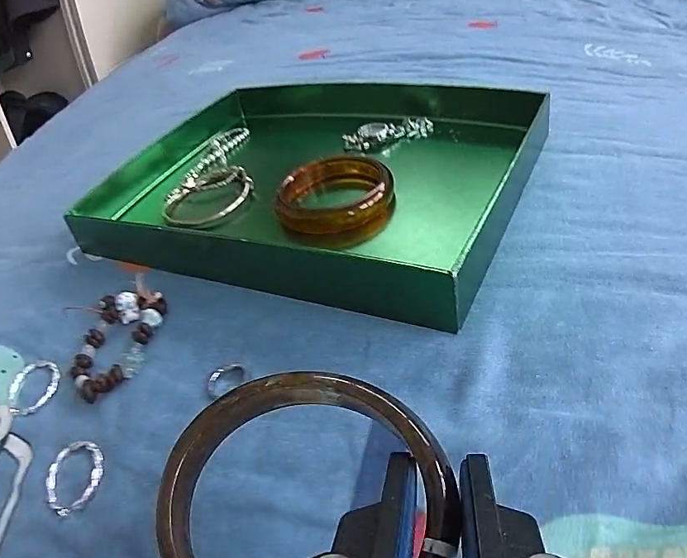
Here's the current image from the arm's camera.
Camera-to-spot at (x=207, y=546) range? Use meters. 0.170
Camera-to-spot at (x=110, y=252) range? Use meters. 0.333
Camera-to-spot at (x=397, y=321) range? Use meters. 0.233
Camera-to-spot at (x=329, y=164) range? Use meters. 0.339
